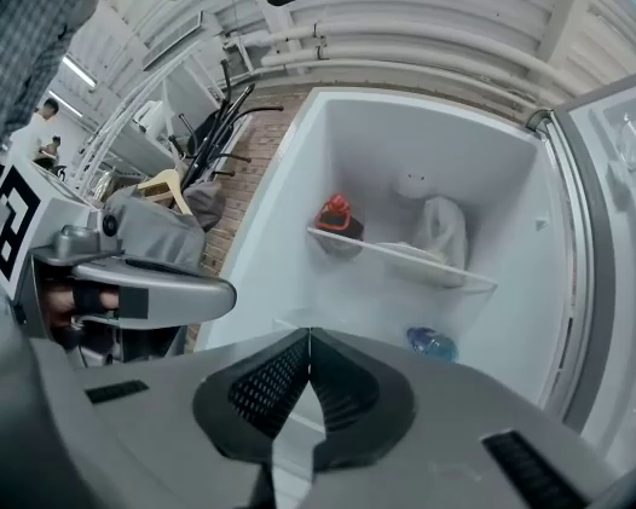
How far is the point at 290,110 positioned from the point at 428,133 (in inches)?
47.78

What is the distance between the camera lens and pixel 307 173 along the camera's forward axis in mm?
312

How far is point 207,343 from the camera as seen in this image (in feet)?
0.735

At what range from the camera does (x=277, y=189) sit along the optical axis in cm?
25.5

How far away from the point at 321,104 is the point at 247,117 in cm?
114.3

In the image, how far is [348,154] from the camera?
39.9 cm

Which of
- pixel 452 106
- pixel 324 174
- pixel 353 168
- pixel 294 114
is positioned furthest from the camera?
pixel 294 114

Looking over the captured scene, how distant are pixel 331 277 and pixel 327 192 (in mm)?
309

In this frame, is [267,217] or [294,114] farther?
[294,114]

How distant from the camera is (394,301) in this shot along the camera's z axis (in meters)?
0.571

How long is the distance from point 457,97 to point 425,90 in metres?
0.251

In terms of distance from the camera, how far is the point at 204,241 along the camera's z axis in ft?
1.429

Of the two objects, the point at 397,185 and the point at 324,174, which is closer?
the point at 324,174

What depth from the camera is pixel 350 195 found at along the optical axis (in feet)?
1.870

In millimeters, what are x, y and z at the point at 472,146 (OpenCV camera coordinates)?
(295, -199, 253)

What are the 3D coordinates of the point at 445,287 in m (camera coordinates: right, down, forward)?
(0.385, 0.103, 0.489)

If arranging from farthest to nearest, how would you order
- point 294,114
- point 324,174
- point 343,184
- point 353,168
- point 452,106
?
1. point 294,114
2. point 343,184
3. point 353,168
4. point 324,174
5. point 452,106

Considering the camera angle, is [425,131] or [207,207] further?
[207,207]

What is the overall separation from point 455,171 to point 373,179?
0.207 meters

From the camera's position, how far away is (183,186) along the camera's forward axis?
47.5 cm

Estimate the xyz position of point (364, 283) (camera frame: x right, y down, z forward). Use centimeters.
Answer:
(15.8, 9.9, 60.8)

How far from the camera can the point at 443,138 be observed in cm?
26.8

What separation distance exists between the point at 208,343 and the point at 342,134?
1.502 feet
